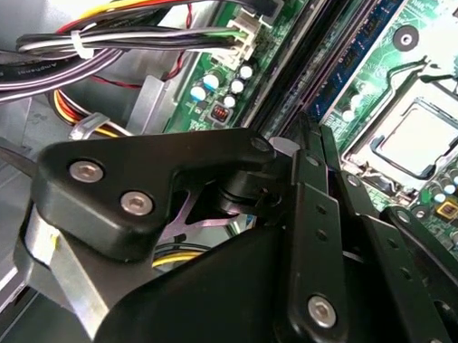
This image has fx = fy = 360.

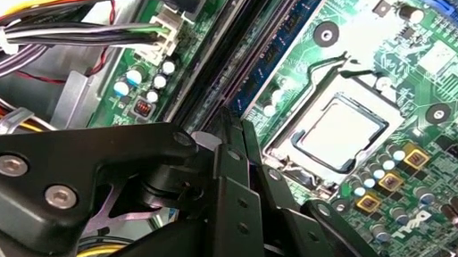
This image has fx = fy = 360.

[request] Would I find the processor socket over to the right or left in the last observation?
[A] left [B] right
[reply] B
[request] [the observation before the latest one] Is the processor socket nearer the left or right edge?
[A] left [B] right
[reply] B
